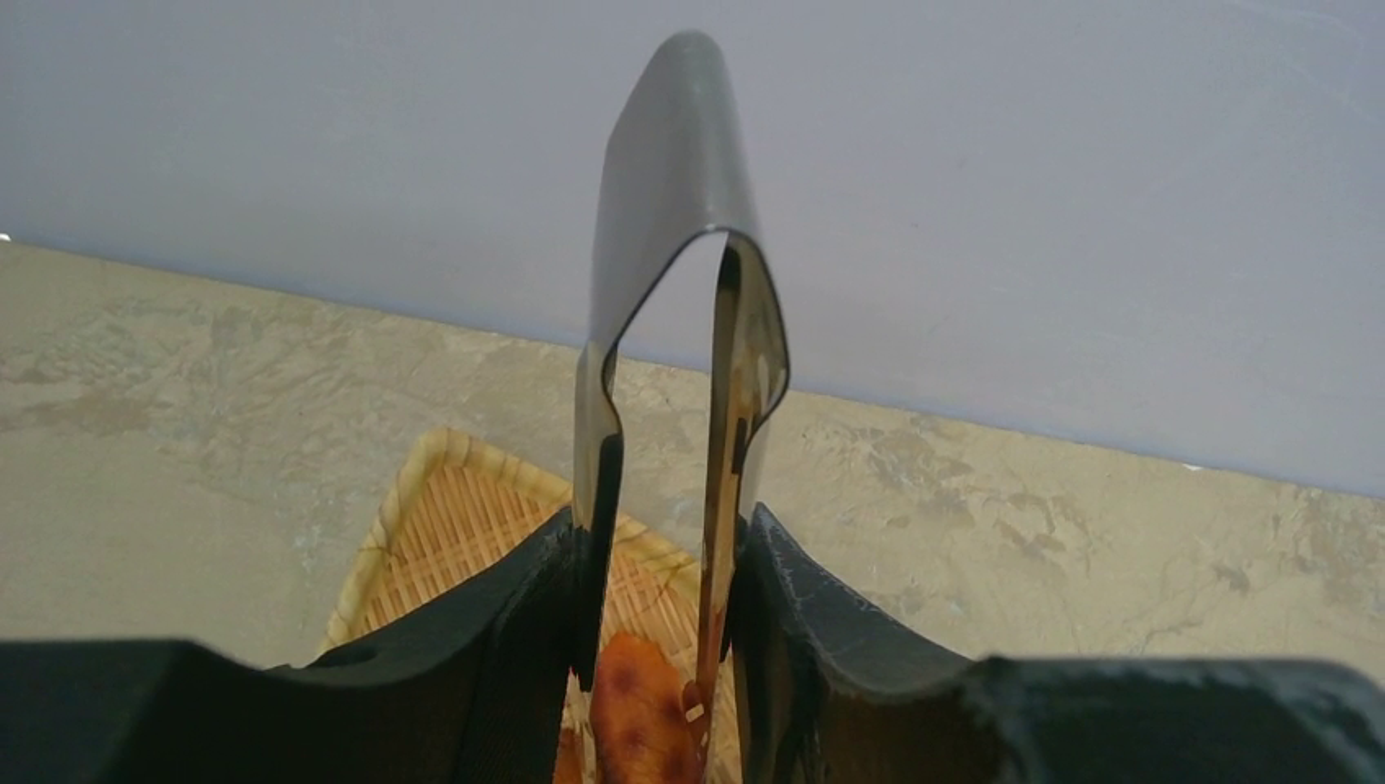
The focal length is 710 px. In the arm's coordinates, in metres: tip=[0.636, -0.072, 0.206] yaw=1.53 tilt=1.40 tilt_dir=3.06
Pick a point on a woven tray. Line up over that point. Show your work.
Woven tray: pixel (469, 502)
Going straight down, the gripper lands at: (595, 658)
Offset right in the image ≈ -0.055 m
Offset up in the image ≈ 0.052 m
Image right, in the arm's axes = (cos(yaw), sin(yaw)) = (cos(1.53), sin(1.53)) = (0.041, 0.999)
Image up, in the arm's axes = (-sin(yaw), cos(yaw)) = (-0.999, 0.041)
Move = offset right * image right + offset up * image up = -0.055 * (0.041, 0.999) + 0.052 * (-0.999, 0.041) = (-0.054, -0.053) m
Goal = tip + move = (0.636, -0.072) + (-0.054, -0.053) = (0.582, -0.125) m
Length of the move = sqrt((-0.054)^2 + (-0.053)^2) = 0.076 m
Lined up already (within 0.02 m)? 0.076 >= 0.02, so no
